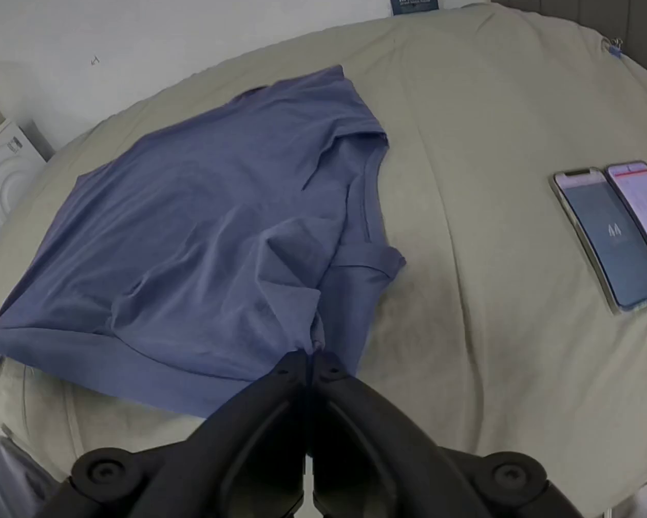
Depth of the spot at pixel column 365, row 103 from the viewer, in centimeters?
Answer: 35.6cm
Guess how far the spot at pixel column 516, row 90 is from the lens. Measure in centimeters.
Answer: 29.7cm
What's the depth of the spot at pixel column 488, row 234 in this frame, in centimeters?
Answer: 21.0cm
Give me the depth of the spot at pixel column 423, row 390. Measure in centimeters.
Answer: 16.3cm
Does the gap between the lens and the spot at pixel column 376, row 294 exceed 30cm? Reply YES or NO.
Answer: NO
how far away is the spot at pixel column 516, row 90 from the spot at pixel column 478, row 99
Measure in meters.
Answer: 0.070m
